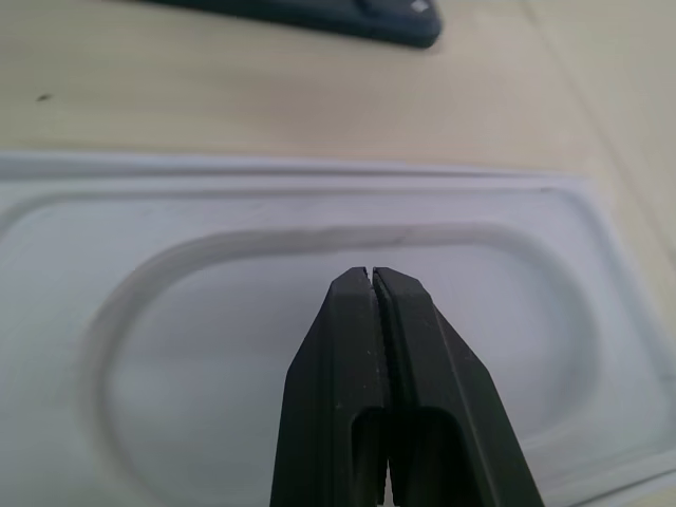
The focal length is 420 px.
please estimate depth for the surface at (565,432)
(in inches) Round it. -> approx. 4 inches
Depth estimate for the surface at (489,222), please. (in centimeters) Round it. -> approx. 14 centimeters
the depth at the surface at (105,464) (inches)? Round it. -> approx. 3 inches
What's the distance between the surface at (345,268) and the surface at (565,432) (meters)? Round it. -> approx. 0.07 meters
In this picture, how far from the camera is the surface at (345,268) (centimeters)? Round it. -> approx. 11 centimeters
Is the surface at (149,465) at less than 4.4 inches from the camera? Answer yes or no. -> yes
